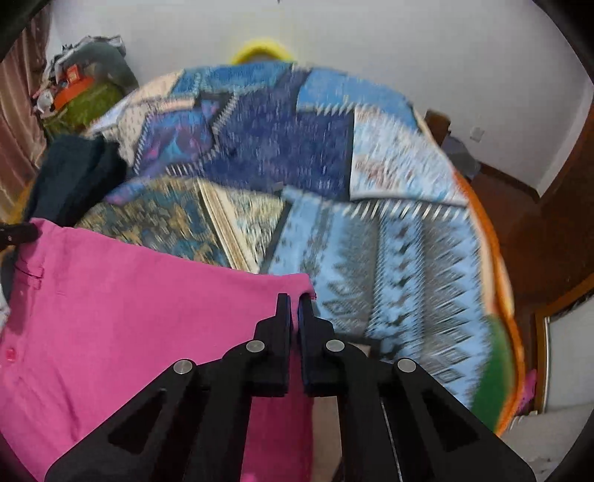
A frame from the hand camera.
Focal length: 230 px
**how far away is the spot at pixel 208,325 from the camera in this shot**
13.8 cm

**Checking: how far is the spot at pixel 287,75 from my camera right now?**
35.8 cm

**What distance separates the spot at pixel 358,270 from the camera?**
18.2 cm

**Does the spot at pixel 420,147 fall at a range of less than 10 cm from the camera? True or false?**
false

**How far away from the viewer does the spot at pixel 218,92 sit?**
35.7 cm

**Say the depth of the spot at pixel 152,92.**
38.9 cm

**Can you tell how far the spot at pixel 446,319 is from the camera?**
13.8 cm

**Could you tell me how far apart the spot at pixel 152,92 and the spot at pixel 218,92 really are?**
21.4 cm

